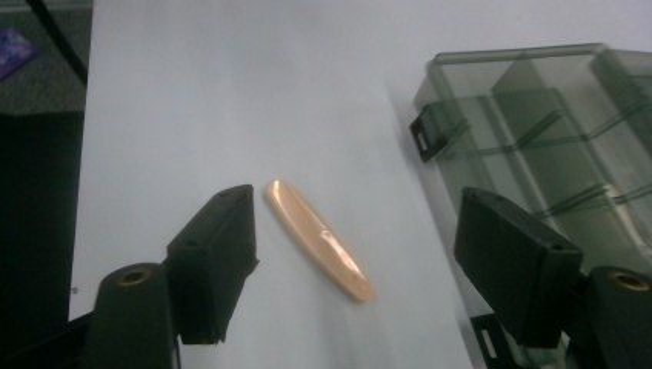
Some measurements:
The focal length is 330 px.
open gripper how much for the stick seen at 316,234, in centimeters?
Approx. 1.6cm.

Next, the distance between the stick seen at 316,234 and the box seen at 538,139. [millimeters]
Approx. 150mm.

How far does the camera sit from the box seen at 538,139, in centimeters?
Approx. 20.5cm.

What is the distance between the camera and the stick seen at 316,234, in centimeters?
Approx. 17.6cm.

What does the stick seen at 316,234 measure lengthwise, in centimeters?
Approx. 7.9cm.

